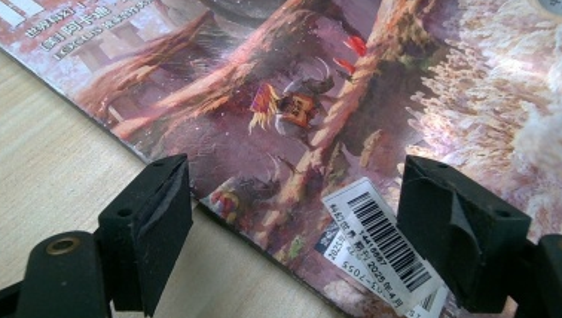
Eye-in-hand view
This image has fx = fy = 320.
Give the 3D distance separating the barcode sticker @ (x=381, y=247) and the spot at pixel (x=428, y=226). Use mm. Number only. 24
Which is the closer of the two, the spot at pixel (x=173, y=167) or the barcode sticker @ (x=381, y=247)? spot at pixel (x=173, y=167)
Is the spot at pixel (x=396, y=173) in excess of 200 mm from the lens? no
Tell me how far into the scene the spot at pixel (x=330, y=52) sits, measured from the camera. Use mm. Number only. 137
What's the camera's distance to the spot at pixel (x=347, y=150) in mm? Number only. 115
